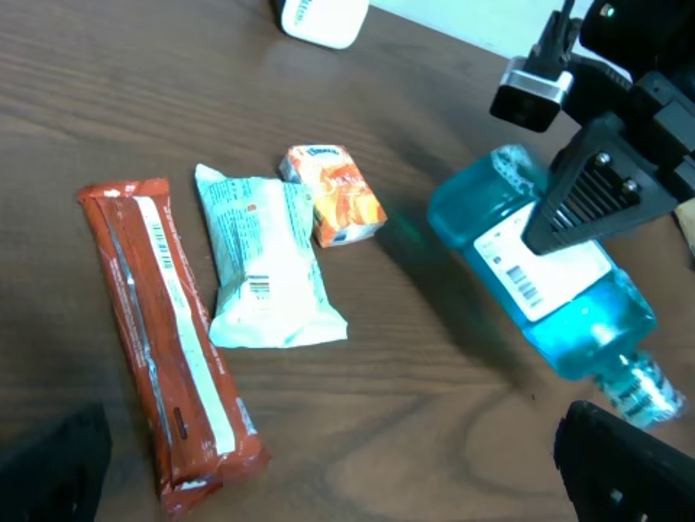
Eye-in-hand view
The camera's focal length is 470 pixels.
camera to the spot at (x=52, y=305) distance pls
Report lengths in m.
=> ~0.223 meters.
between the spot at (x=422, y=453) and the spot at (x=278, y=116) which is further from camera
=> The spot at (x=278, y=116).
I'm trying to figure out if the spot at (x=112, y=161) or the spot at (x=23, y=218) is closer to the camera. Which?
=> The spot at (x=23, y=218).
In this picture, how far from the camera is the spot at (x=48, y=405)? Report lengths in m.
=> ~0.199 meters.
Let me know the depth of the spot at (x=241, y=42). Report lengths in m.
=> ~0.428 meters.
